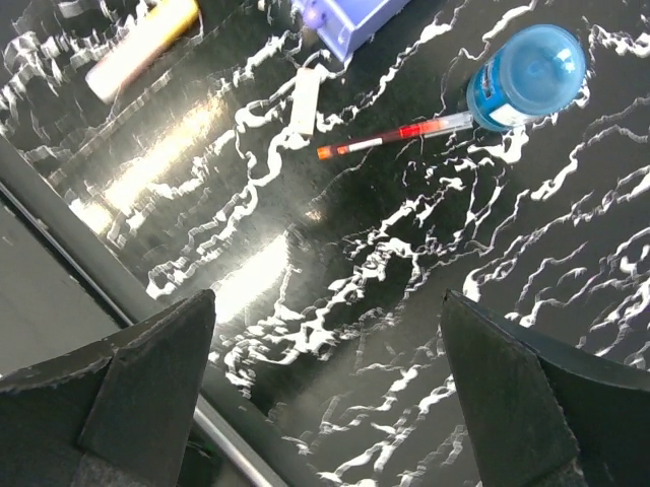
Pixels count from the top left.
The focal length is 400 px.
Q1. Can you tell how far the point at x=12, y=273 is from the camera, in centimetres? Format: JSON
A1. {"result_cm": 37.1}

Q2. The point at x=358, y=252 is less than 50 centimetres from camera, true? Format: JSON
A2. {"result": true}

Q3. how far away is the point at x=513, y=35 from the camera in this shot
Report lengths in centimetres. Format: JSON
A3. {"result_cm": 35.6}

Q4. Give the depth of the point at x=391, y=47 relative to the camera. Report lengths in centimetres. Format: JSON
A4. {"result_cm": 35.6}

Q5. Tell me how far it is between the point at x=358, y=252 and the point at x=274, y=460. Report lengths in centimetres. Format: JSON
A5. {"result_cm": 22.7}

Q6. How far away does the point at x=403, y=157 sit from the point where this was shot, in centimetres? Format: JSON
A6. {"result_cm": 36.6}

